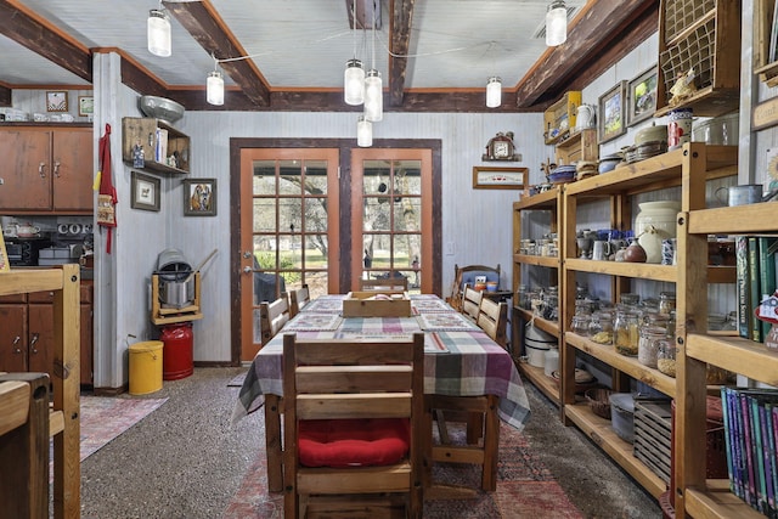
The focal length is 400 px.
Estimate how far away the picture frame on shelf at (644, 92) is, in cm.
253.7
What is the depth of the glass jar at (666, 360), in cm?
178.1
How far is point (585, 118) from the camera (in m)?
3.111
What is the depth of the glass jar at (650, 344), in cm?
187.3
